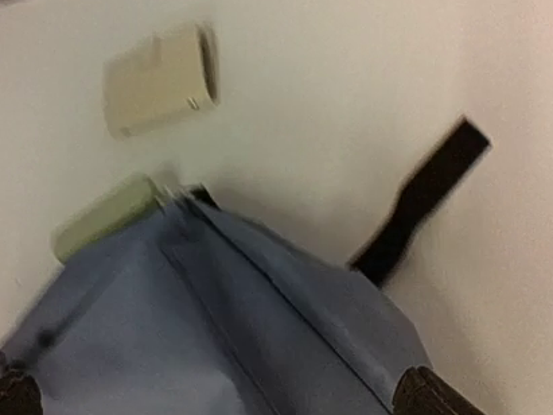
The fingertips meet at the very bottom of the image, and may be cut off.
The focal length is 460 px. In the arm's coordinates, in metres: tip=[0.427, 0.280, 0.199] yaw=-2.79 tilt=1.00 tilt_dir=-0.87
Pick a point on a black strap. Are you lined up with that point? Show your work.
Black strap: at (420, 197)
Spot straight below the gripper: (378, 374)
Error right in the image ≈ 0.038 m
Error up in the image ≈ 0.105 m
Image right, in the arm's axes = (cos(yaw), sin(yaw)) = (cos(-2.79), sin(-2.79)) = (-0.939, -0.344)
Image up, in the arm's axes = (-sin(yaw), cos(yaw)) = (0.344, -0.939)
Move = error right * image right + error up * image up = 0.038 * (-0.939, -0.344) + 0.105 * (0.344, -0.939) = (0.000, -0.112) m
Goal = tip + move = (0.427, 0.280) + (0.000, -0.112) = (0.427, 0.168) m
Length of the move = sqrt(0.000^2 + (-0.112)^2) = 0.112 m
Lined up (within 0.02 m)? 0.112 >= 0.02, so no
